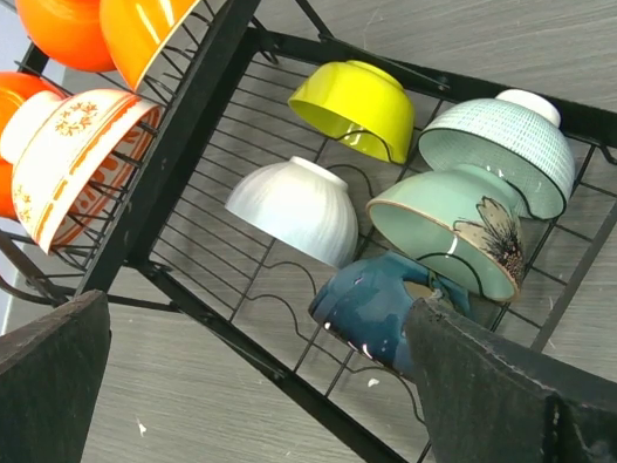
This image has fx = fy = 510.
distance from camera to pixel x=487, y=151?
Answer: 35.2 cm
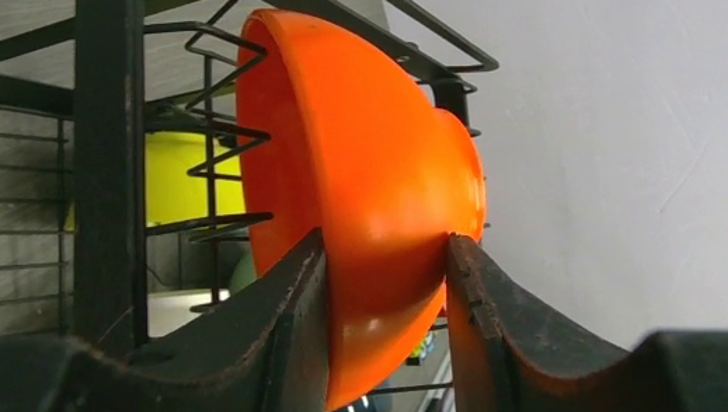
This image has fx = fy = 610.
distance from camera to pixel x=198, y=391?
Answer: 4.8 cm
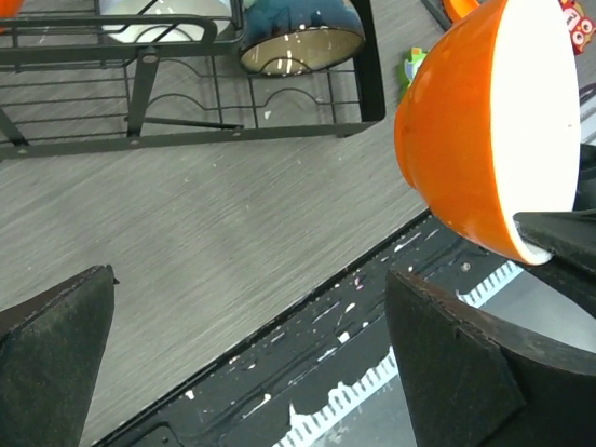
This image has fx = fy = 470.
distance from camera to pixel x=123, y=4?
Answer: 36.6 cm
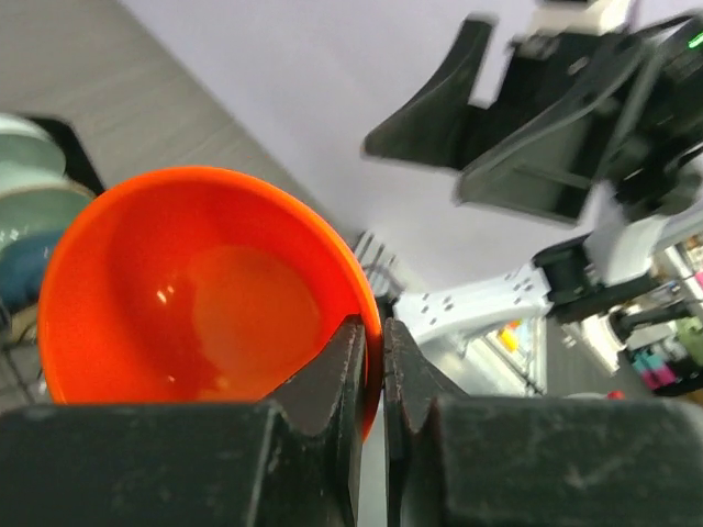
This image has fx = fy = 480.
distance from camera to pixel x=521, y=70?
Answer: 29.3 cm
